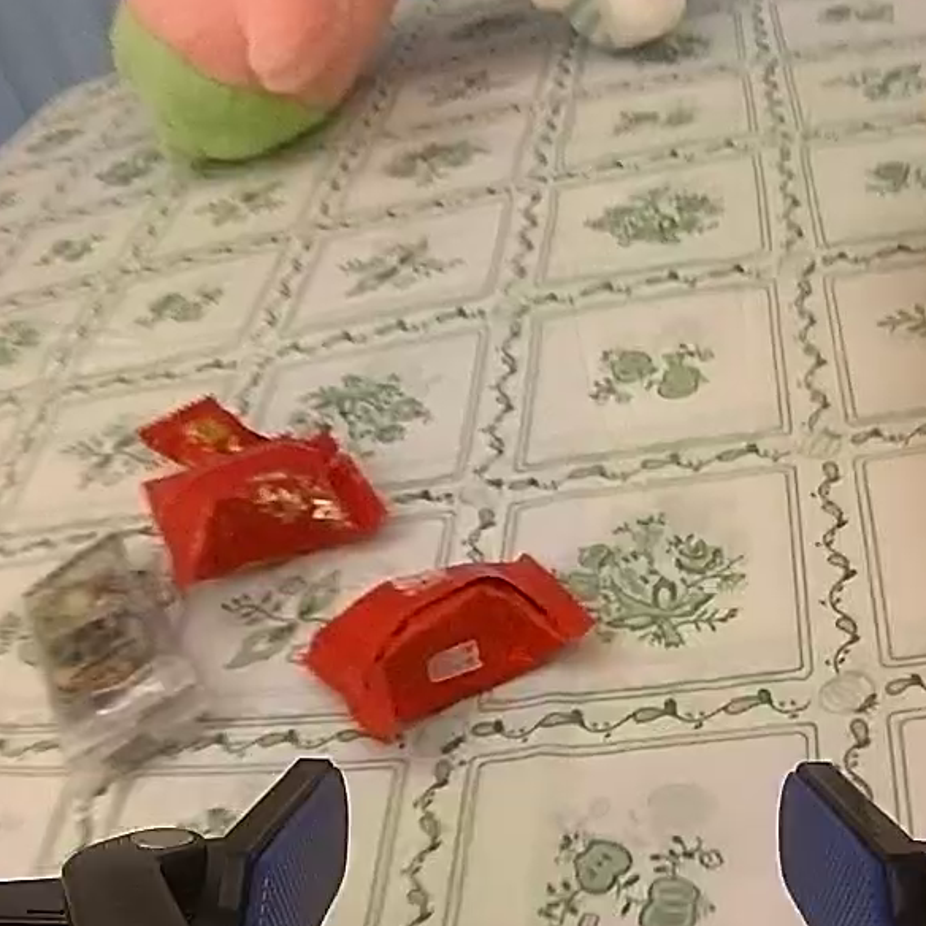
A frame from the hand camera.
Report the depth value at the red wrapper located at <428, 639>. About 284 millimeters
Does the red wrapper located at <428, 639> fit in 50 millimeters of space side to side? Yep
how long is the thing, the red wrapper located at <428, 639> About 62 millimeters
